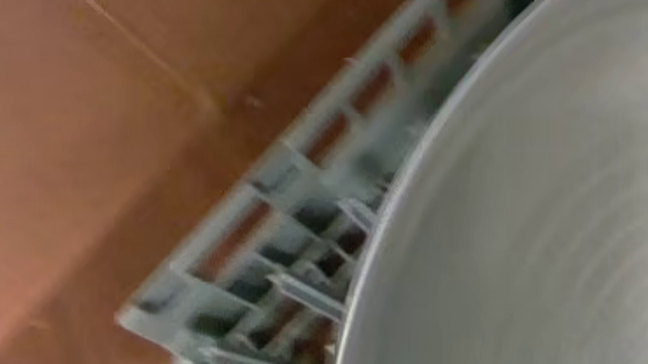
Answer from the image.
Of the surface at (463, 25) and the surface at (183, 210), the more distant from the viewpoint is the surface at (183, 210).
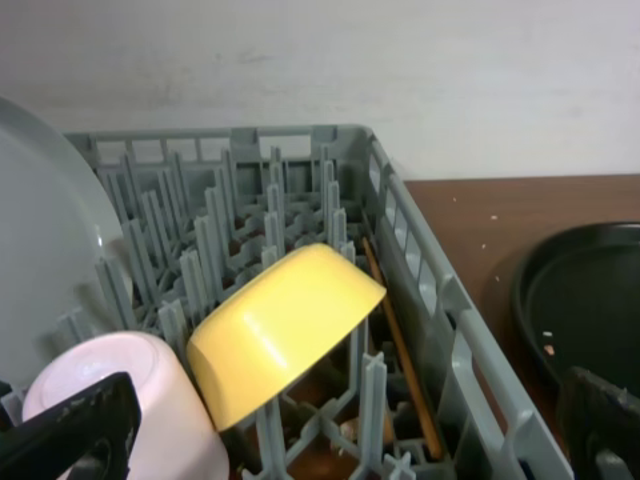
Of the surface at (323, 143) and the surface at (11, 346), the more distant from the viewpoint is the surface at (323, 143).
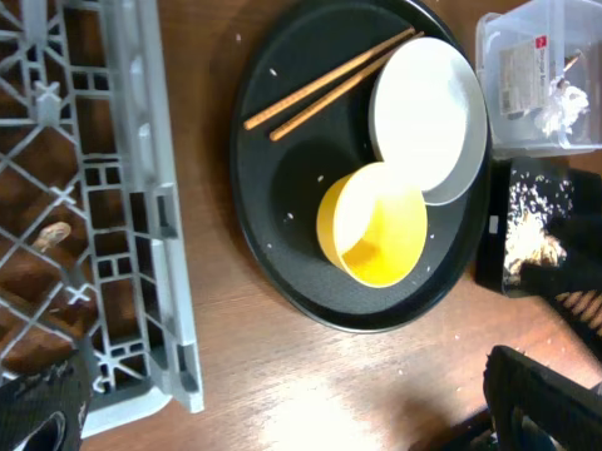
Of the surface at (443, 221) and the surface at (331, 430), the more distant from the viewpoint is the surface at (443, 221).
